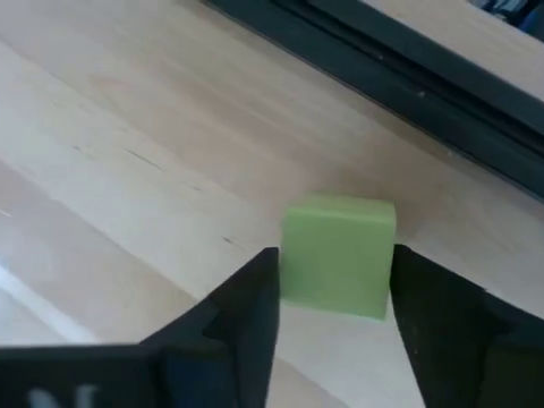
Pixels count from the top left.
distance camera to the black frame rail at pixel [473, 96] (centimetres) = 9.6
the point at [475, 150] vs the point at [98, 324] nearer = point at [475, 150]
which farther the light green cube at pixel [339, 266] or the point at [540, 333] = light green cube at pixel [339, 266]
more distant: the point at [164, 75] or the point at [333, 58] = point at [164, 75]
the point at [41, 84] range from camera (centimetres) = 15.8
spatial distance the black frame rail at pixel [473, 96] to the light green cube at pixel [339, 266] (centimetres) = 5.9
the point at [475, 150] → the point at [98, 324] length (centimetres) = 17.0
